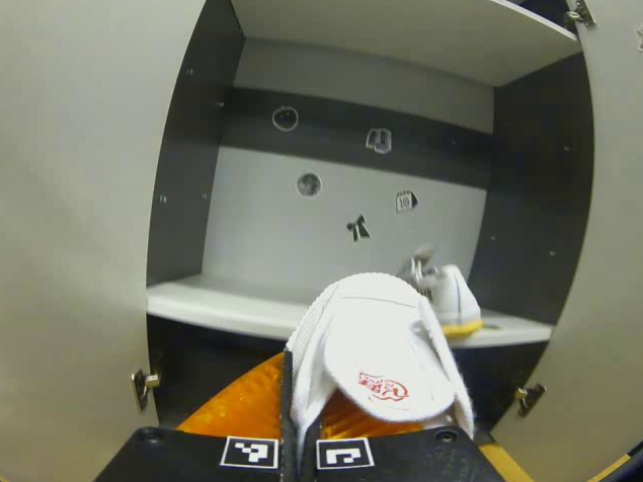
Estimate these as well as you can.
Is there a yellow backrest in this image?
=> nope
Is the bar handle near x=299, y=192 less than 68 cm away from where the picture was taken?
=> bar handle not visible
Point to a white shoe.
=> x=379, y=350
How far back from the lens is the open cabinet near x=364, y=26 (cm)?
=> 36.5
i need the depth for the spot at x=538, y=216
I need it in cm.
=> 36.9
